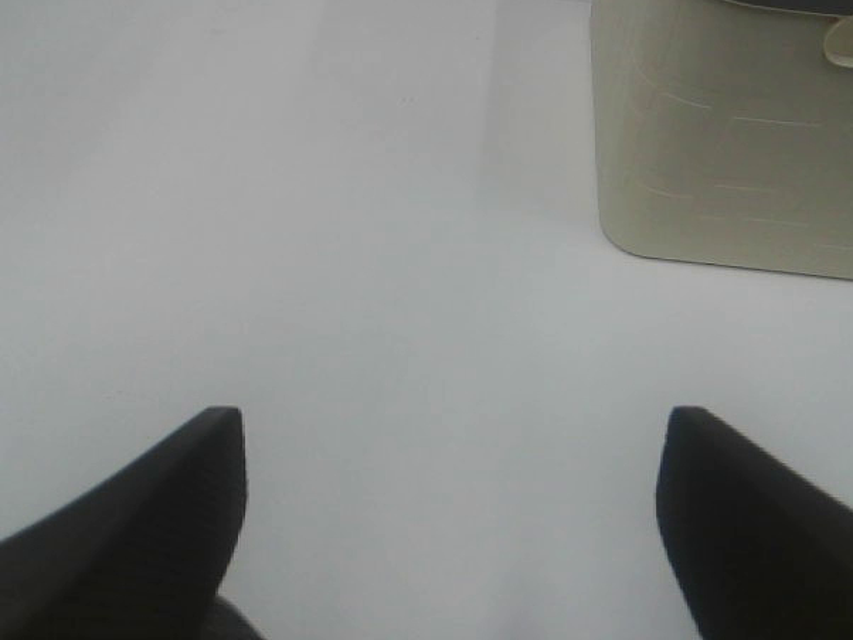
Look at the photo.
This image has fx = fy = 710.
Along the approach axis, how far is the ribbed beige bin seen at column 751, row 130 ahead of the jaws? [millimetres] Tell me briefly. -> Around 277 millimeters to go.
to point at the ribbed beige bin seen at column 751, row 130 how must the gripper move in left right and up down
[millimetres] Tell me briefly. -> I'd say 164 millimeters right and 9 millimeters up.
